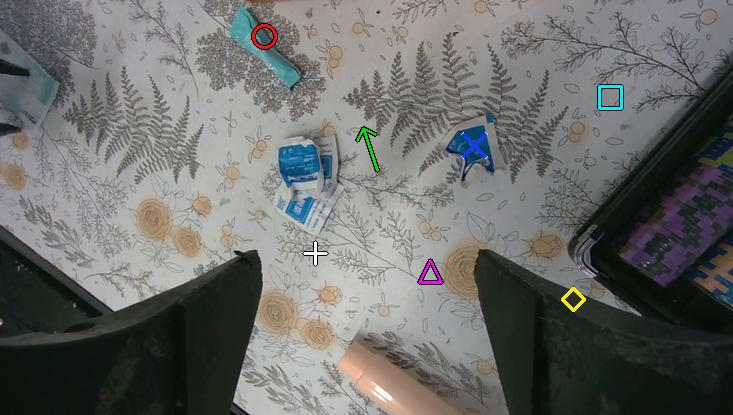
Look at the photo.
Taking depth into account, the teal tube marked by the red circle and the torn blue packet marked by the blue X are 18.3 cm apart.
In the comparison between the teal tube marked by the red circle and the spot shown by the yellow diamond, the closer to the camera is the spot shown by the yellow diamond.
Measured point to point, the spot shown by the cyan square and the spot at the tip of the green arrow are 17.0 cm apart.
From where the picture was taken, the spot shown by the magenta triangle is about 29.1 cm away.
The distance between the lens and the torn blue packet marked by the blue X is 26.4 cm.
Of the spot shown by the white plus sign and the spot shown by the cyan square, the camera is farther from the spot shown by the white plus sign.
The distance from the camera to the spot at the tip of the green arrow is 28.9 cm.
